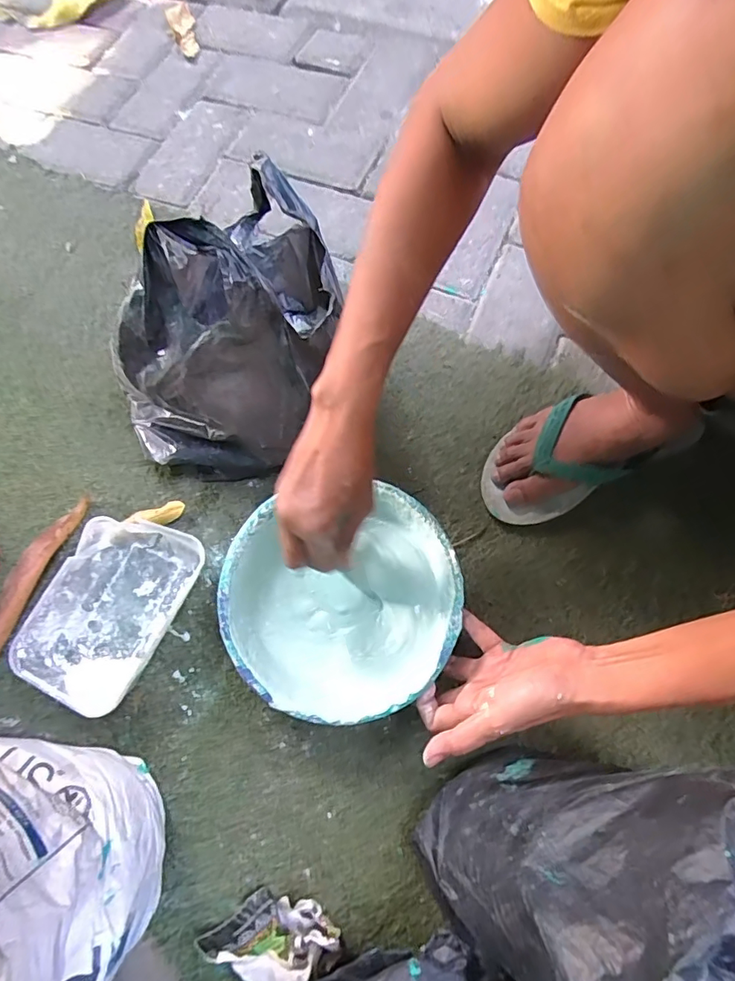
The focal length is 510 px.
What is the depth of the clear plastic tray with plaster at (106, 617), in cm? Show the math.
Edges: (161, 524), (50, 697)
Actual span ≈ 19.2 cm
Span in pixels = √((161 - 50)² + (697 - 524)²) = 206 px
Depth = focal length · actual span / span in pixels = 510 · 19.2 / 206 = 47.5 cm
